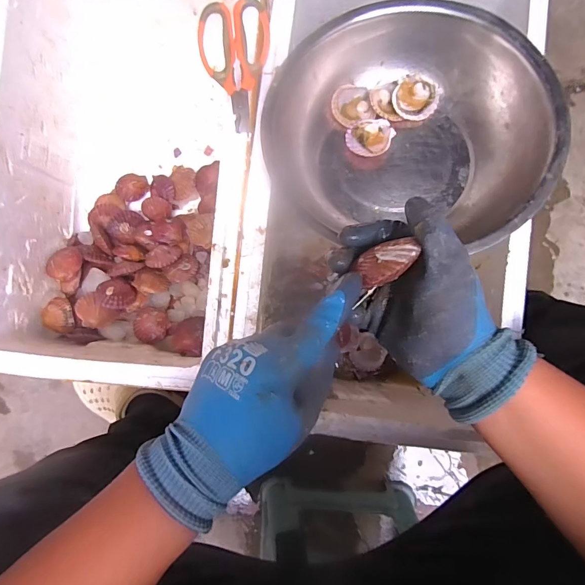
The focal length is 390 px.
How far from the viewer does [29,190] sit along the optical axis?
60.4 centimetres

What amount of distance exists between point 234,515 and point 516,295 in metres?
0.646

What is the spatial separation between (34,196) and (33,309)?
188mm

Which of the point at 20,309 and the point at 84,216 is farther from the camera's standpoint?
the point at 84,216

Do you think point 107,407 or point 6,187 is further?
point 107,407

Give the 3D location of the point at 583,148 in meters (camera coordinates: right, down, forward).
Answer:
(0.603, -0.302, 0.846)

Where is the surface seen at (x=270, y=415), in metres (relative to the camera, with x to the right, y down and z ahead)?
(-0.015, 0.080, 0.257)

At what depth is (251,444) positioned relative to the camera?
256 mm

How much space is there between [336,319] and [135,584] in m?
0.207

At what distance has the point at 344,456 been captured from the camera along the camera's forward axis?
2.592ft

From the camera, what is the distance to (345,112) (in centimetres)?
62.2

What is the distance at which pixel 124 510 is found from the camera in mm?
242

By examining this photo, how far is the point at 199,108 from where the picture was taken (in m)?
0.780

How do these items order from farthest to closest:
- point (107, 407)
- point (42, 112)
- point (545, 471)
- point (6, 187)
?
point (107, 407), point (42, 112), point (6, 187), point (545, 471)

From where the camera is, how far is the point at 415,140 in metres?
0.609

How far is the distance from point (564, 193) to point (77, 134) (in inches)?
38.70

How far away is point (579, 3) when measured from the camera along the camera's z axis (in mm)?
829

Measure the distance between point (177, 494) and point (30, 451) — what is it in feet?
2.472

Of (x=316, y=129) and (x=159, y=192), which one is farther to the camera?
(x=159, y=192)

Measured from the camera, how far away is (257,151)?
549 millimetres

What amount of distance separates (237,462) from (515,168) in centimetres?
52.3

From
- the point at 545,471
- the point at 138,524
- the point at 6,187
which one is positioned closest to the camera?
the point at 138,524

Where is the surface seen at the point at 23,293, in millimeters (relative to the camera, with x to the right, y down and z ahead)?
(-440, 0, 610)
